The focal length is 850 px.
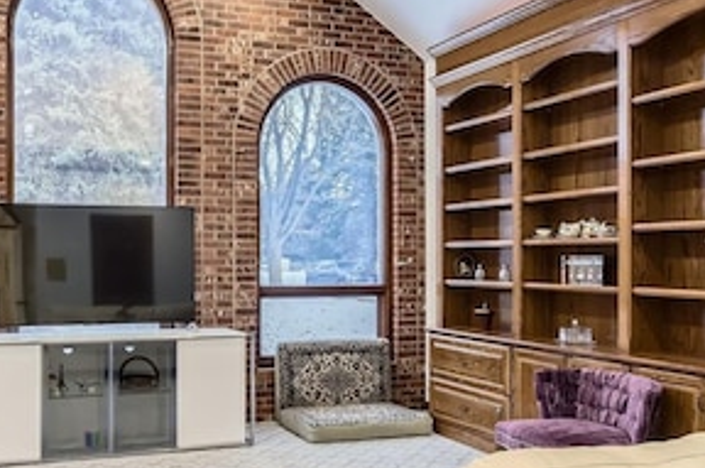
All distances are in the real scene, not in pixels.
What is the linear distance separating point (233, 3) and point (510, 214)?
99.7 inches

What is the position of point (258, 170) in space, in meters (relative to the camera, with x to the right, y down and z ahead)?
(-0.72, -0.48, 6.30)

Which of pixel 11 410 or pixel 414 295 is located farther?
pixel 414 295

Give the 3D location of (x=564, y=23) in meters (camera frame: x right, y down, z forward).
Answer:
(1.25, -1.28, 5.47)

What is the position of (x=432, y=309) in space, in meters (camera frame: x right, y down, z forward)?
(0.59, 0.59, 6.81)

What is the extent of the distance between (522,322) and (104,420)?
9.18 feet

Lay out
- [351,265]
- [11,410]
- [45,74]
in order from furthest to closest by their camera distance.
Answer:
1. [351,265]
2. [45,74]
3. [11,410]

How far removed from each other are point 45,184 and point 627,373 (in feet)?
12.5

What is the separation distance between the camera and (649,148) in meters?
5.12

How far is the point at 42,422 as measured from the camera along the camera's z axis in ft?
16.3

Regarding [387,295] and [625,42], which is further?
[387,295]

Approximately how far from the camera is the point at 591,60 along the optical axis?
5723mm

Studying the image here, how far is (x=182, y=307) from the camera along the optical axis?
574 centimetres

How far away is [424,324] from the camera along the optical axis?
6.88m

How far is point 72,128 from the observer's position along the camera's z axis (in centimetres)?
573

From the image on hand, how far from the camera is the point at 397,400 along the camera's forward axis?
676cm

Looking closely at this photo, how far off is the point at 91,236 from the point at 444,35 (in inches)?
119

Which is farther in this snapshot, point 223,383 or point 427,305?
point 427,305

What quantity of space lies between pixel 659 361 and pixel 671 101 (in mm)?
1499

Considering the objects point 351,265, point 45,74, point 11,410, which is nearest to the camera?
point 11,410

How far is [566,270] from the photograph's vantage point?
18.7 feet

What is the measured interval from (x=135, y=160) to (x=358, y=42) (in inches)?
78.7

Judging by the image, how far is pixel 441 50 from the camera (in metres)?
6.67
